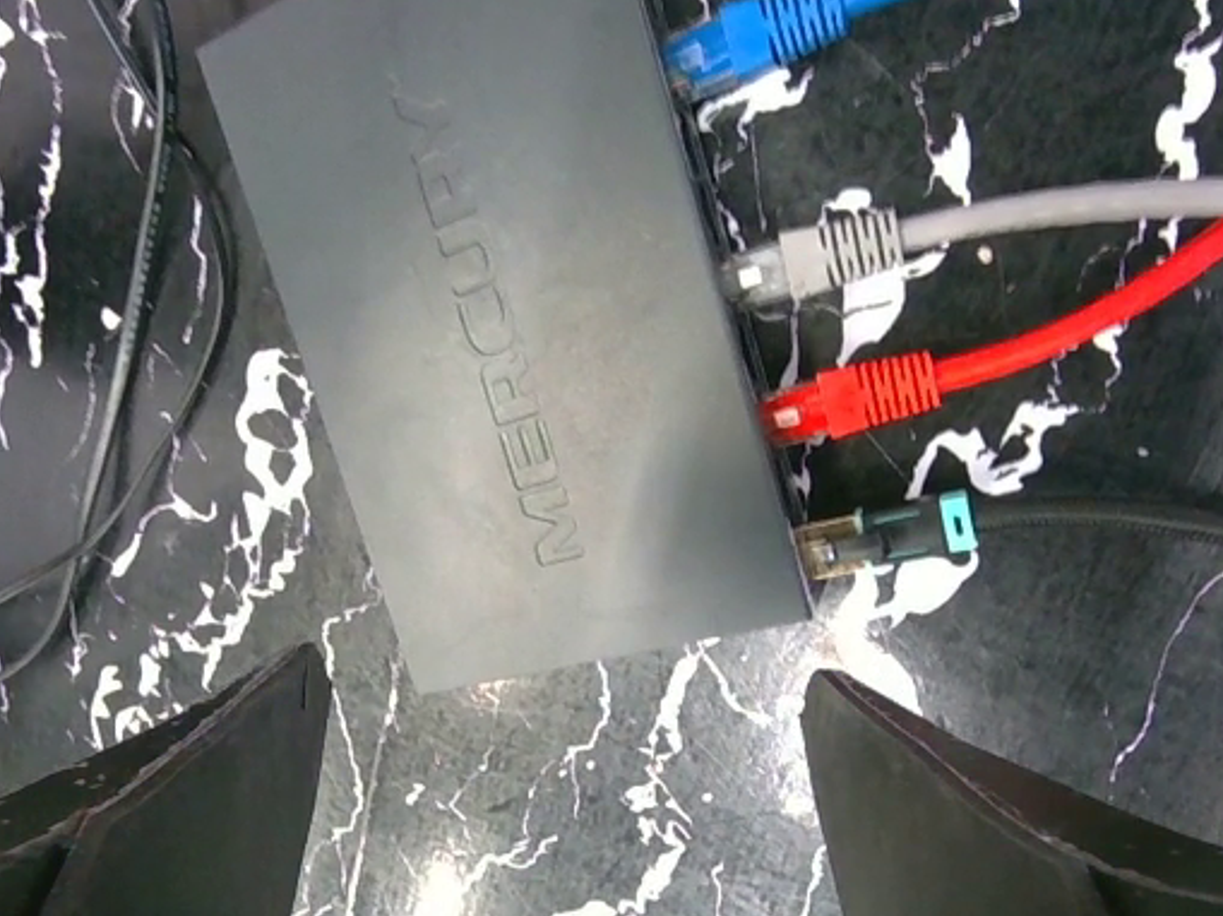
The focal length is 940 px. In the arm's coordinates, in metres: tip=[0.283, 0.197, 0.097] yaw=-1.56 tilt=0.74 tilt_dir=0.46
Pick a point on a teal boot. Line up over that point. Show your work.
Teal boot: at (883, 537)
Spot straight below the gripper: (663, 599)
Error right in the image ≈ 0.044 m
Error up in the image ≈ 0.016 m
Image right, in the arm's axes = (cos(yaw), sin(yaw)) = (cos(-1.56), sin(-1.56)) = (0.011, -1.000)
Image up, in the arm's axes = (-sin(yaw), cos(yaw)) = (1.000, 0.011)
Move = error right × image right + error up × image up = 0.044 × (0.011, -1.000) + 0.016 × (1.000, 0.011) = (0.016, -0.044) m
Target = tip + move = (0.283, 0.197) + (0.016, -0.044) = (0.299, 0.153) m
Length of the move = √(0.016² + (-0.044)²) = 0.047 m
Lined up to begin with (within 0.02 m)? 0.047 ≥ 0.02, so no
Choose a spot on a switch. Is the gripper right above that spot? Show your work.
Switch: at (510, 340)
Spot straight below the gripper: (663, 599)
Error right in the image ≈ -0.033 m
Error up in the image ≈ 0.055 m
Image right, in the arm's axes = (cos(yaw), sin(yaw)) = (cos(-1.56), sin(-1.56)) = (0.011, -1.000)
Image up, in the arm's axes = (-sin(yaw), cos(yaw)) = (1.000, 0.011)
Move = error right × image right + error up × image up = -0.033 × (0.011, -1.000) + 0.055 × (1.000, 0.011) = (0.055, 0.034) m
Target = tip + move = (0.283, 0.197) + (0.055, 0.034) = (0.338, 0.231) m
Length of the move = √(0.055² + 0.034²) = 0.065 m
Lined up (within 0.02 m)? 0.065 ≥ 0.02, so no
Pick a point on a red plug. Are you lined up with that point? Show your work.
Red plug: at (870, 393)
Spot straight below the gripper: (663, 599)
Error right in the image ≈ 0.039 m
Error up in the image ≈ 0.045 m
Image right, in the arm's axes = (cos(yaw), sin(yaw)) = (cos(-1.56), sin(-1.56)) = (0.011, -1.000)
Image up, in the arm's axes = (-sin(yaw), cos(yaw)) = (1.000, 0.011)
Move = error right × image right + error up × image up = 0.039 × (0.011, -1.000) + 0.045 × (1.000, 0.011) = (0.045, -0.039) m
Target = tip + move = (0.283, 0.197) + (0.045, -0.039) = (0.328, 0.158) m
Length of the move = √(0.045² + (-0.039)²) = 0.060 m
Lined up (within 0.02 m)? 0.060 ≥ 0.02, so no
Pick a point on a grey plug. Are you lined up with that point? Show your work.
Grey plug: at (822, 248)
Spot straight below the gripper: (663, 599)
Error right in the image ≈ 0.030 m
Error up in the image ≈ 0.072 m
Image right, in the arm's axes = (cos(yaw), sin(yaw)) = (cos(-1.56), sin(-1.56)) = (0.011, -1.000)
Image up, in the arm's axes = (-sin(yaw), cos(yaw)) = (1.000, 0.011)
Move = error right × image right + error up × image up = 0.030 × (0.011, -1.000) + 0.072 × (1.000, 0.011) = (0.072, -0.029) m
Target = tip + move = (0.283, 0.197) + (0.072, -0.029) = (0.355, 0.168) m
Length of the move = √(0.072² + (-0.029)²) = 0.078 m
Lined up (within 0.02 m)? 0.078 ≥ 0.02, so no
